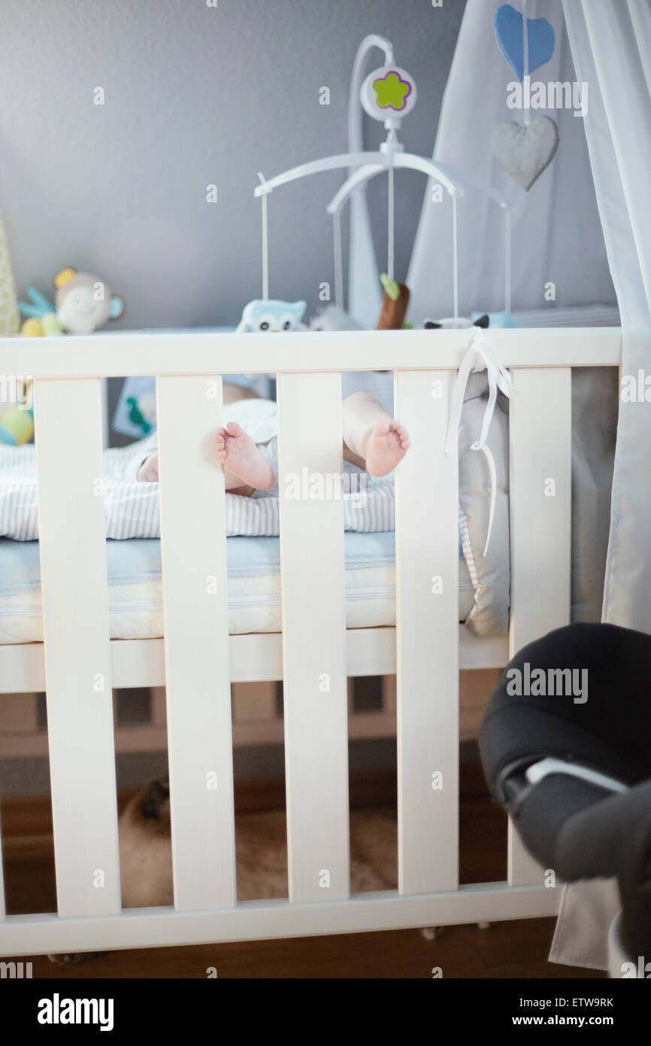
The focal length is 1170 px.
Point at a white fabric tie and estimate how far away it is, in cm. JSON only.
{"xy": [495, 382], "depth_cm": 118.3}
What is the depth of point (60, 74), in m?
2.062
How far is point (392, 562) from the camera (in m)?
1.252
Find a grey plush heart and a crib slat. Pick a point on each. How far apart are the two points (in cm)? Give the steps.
Grey plush heart: at (525, 147), depth ~ 160.3 cm
Crib slat: at (77, 646), depth ~ 120.1 cm
Difference across the image ~ 83.2 cm
Depth difference = 160.3 - 120.1 = 40.2 cm
Straight-line distance = sqrt(difference across the image**2 + depth difference**2) = sqrt(83.2**2 + 40.2**2) = 92.4 cm
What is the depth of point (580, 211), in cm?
172.5
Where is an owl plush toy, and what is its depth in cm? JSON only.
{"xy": [270, 316], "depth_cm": 173.5}
